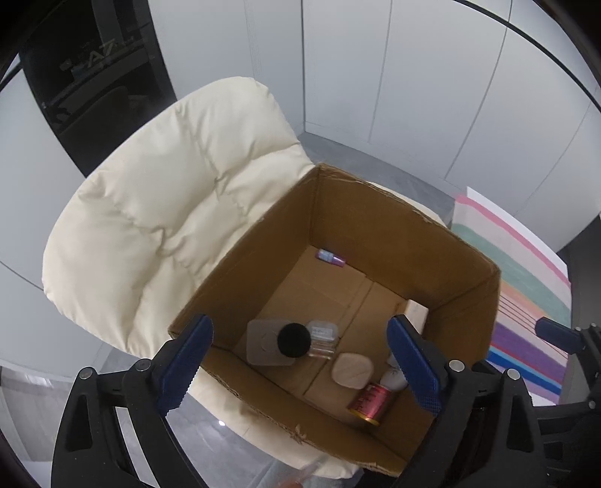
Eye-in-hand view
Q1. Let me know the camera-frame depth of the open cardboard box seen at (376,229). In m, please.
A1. 0.325

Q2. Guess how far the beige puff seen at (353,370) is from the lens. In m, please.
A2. 0.344

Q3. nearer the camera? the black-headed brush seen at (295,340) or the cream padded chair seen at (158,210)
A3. cream padded chair

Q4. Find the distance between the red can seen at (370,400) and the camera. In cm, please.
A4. 29.9

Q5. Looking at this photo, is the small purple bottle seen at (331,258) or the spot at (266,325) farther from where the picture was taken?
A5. small purple bottle seen at (331,258)

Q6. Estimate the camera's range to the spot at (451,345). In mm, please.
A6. 260

